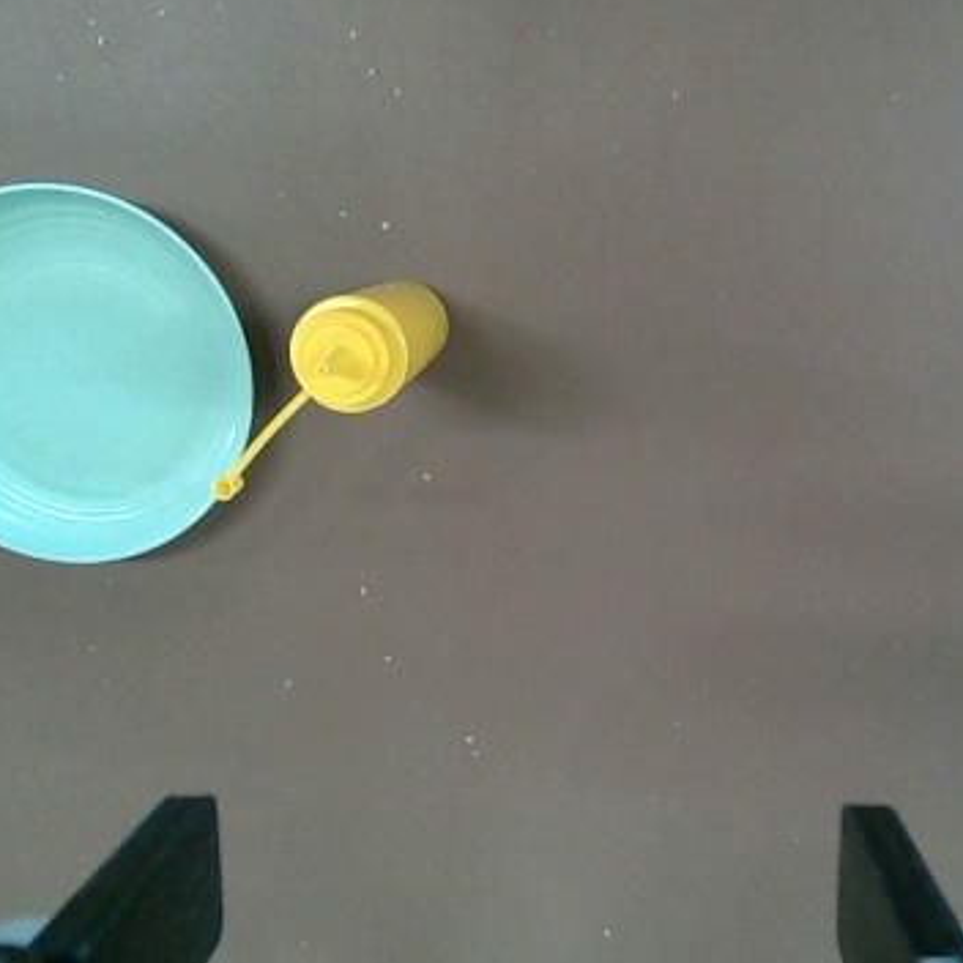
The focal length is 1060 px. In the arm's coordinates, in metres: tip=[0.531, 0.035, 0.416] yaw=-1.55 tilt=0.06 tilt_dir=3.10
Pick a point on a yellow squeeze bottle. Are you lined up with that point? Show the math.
Yellow squeeze bottle: at (370, 343)
Going straight down, the gripper lands at: (583, 415)
Error right in the picture ≈ -0.081 m
Error up in the picture ≈ 0.053 m
Picture right, in the arm's axes = (cos(yaw), sin(yaw)) = (cos(-1.55), sin(-1.55)) = (0.021, -1.000)
Picture up, in the arm's axes = (-sin(yaw), cos(yaw)) = (1.000, 0.021)
Move = error right × picture right + error up × picture up = -0.081 × (0.021, -1.000) + 0.053 × (1.000, 0.021) = (0.051, 0.082) m
Goal = tip + move = (0.531, 0.035) + (0.051, 0.082) = (0.582, 0.117) m
Length of the move = √(0.051² + 0.082²) = 0.097 m
Lined up (within 0.02 m)? 0.097 ≥ 0.02, so no
